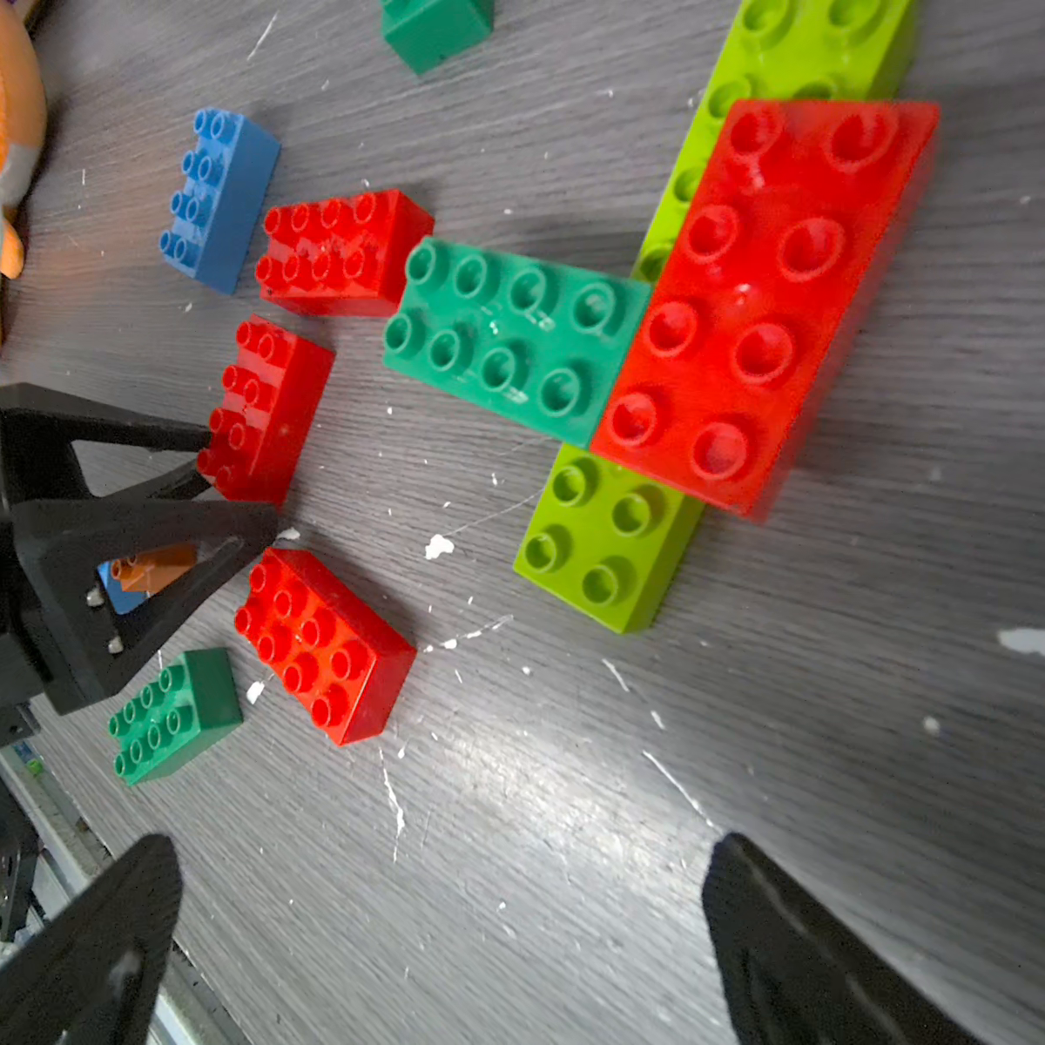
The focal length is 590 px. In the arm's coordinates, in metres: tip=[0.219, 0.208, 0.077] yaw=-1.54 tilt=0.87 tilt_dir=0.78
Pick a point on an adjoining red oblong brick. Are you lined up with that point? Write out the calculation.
Adjoining red oblong brick: pixel (816, 176)
Spot straight below the gripper: (622, 773)
Offset right in the picture ≈ 0.053 m
Offset up in the picture ≈ 0.105 m
Picture right, in the arm's axes = (cos(yaw), sin(yaw)) = (cos(-1.54), sin(-1.54)) = (0.031, -1.000)
Picture up, in the arm's axes = (-sin(yaw), cos(yaw)) = (1.000, 0.031)
Move = offset right × picture right + offset up × picture up = 0.053 × (0.031, -1.000) + 0.105 × (1.000, 0.031) = (0.107, -0.050) m
Target = tip + move = (0.219, 0.208) + (0.107, -0.050) = (0.326, 0.158) m
Length of the move = √(0.107² + (-0.050)²) = 0.118 m
Lined up (within 0.02 m)? 0.118 ≥ 0.02, so no
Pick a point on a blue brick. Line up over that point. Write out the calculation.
Blue brick: pixel (230, 161)
Spot straight below the gripper: (622, 773)
Offset right in the picture ≈ -0.150 m
Offset up in the picture ≈ 0.209 m
Picture right, in the arm's axes = (cos(yaw), sin(yaw)) = (cos(-1.54), sin(-1.54)) = (0.031, -1.000)
Picture up, in the arm's axes = (-sin(yaw), cos(yaw)) = (1.000, 0.031)
Move = offset right × picture right + offset up × picture up = -0.150 × (0.031, -1.000) + 0.209 × (1.000, 0.031) = (0.204, 0.156) m
Target = tip + move = (0.219, 0.208) + (0.204, 0.156) = (0.423, 0.364) m
Length of the move = √(0.204² + 0.156²) = 0.257 m
Lined up to begin with (within 0.02 m)? 0.257 ≥ 0.02, so no
